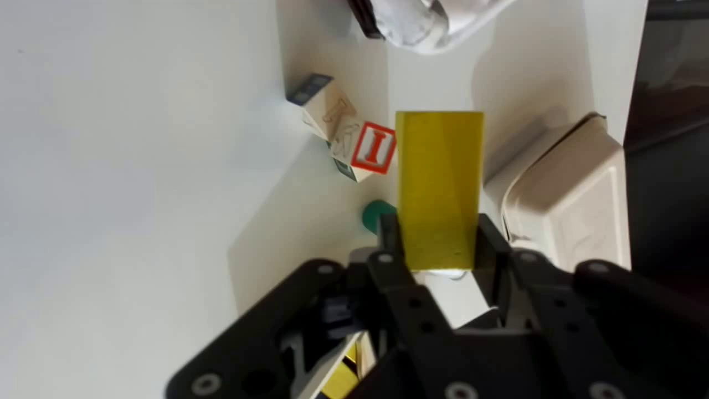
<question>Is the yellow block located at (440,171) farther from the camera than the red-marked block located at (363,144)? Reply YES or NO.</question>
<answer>NO.</answer>
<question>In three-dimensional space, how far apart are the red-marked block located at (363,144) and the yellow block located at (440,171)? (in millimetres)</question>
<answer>116</answer>
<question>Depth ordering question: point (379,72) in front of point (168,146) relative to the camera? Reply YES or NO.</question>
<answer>NO.</answer>
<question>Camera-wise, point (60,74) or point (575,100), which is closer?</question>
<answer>point (60,74)</answer>
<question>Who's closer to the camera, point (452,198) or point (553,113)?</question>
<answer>point (452,198)</answer>
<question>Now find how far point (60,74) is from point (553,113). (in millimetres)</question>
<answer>432</answer>
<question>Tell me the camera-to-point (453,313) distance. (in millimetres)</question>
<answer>468</answer>
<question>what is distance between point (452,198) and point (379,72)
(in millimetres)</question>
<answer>197</answer>
